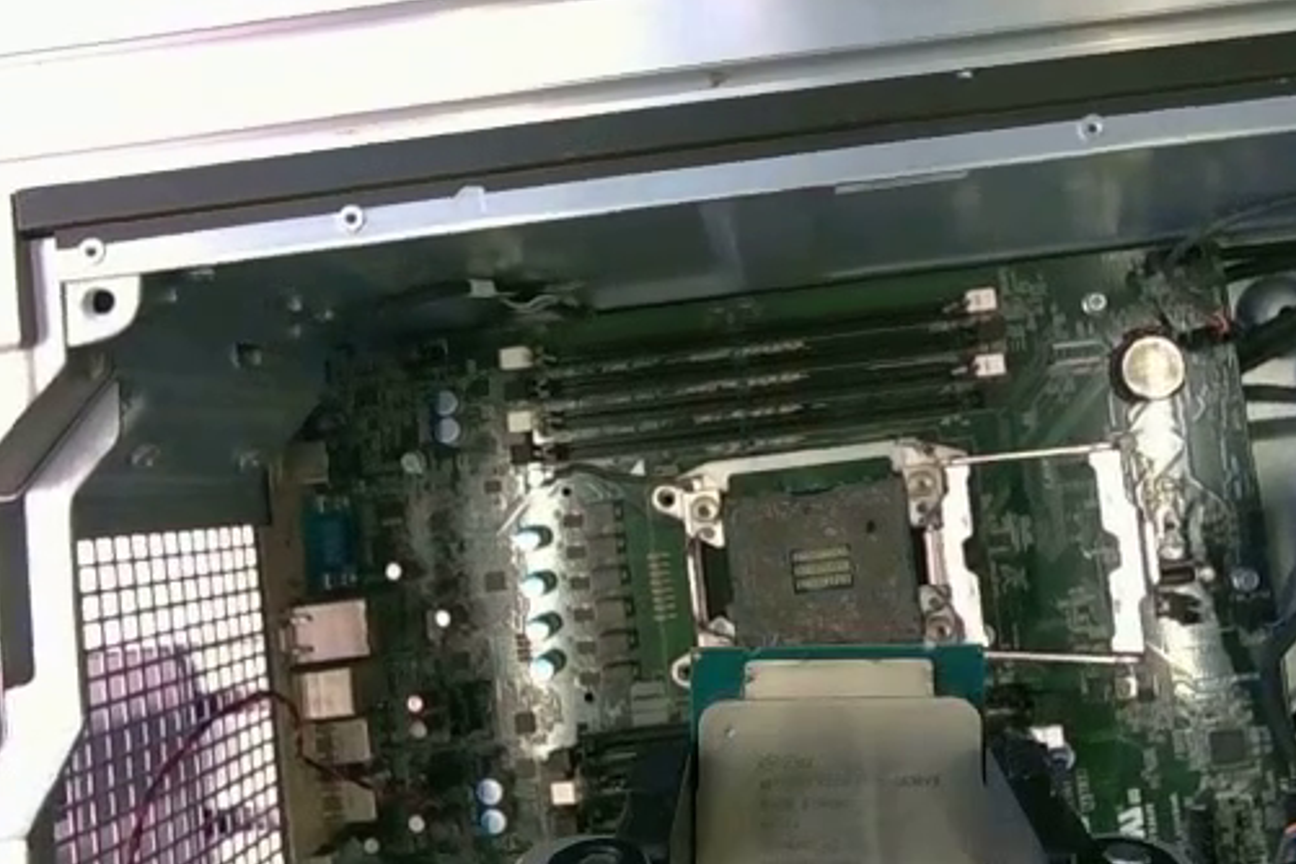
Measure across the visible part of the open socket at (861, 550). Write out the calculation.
Physical size ≈ 9.0 cm
Edge pixels: (689, 571), (972, 537)
Size in the image = √((972 - 689)² + (571 - 537)²) = 285 px
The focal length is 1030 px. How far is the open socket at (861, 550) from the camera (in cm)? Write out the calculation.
Distance from the camera = focal length × physical size / size in the image = 1030 × 9.0 / 285 = 32.5 cm
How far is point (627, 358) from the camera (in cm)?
33.5
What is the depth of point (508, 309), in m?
0.32
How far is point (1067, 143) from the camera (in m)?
0.19
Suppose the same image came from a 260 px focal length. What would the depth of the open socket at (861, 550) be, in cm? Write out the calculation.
Distance from the camera = focal length × physical size / size in the image = 260 × 9.0 / 285 = 8.2 cm
